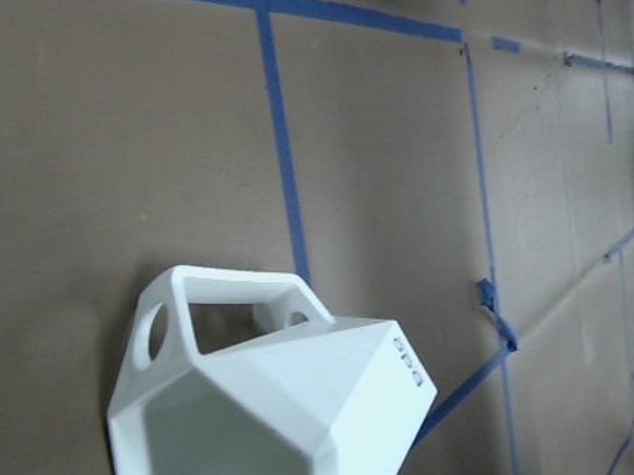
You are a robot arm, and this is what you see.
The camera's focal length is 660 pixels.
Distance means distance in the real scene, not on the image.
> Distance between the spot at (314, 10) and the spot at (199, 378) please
20.8 centimetres
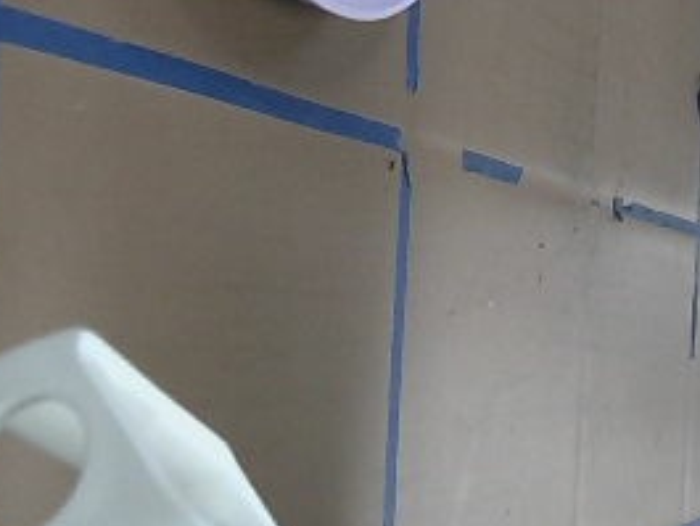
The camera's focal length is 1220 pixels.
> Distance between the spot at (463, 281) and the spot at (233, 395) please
18.9 centimetres
